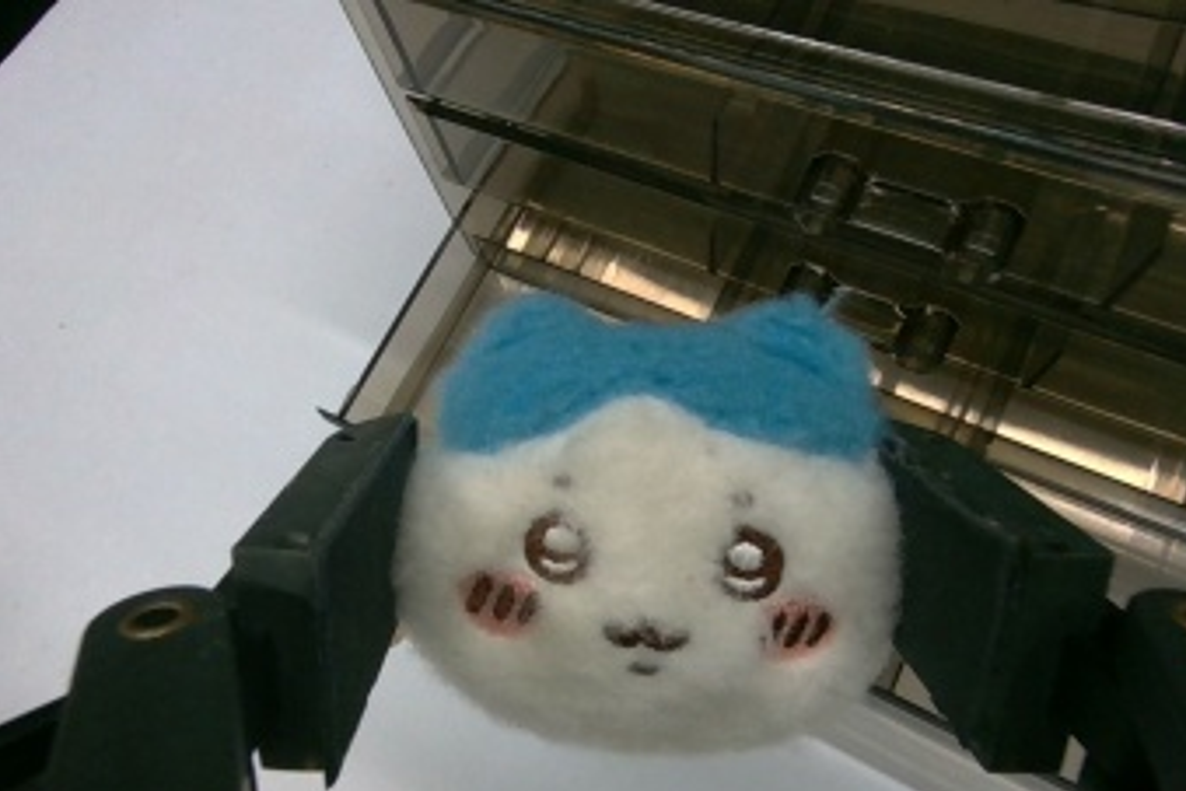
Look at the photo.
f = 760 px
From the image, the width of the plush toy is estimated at 4.8cm.
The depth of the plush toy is 6.7cm.
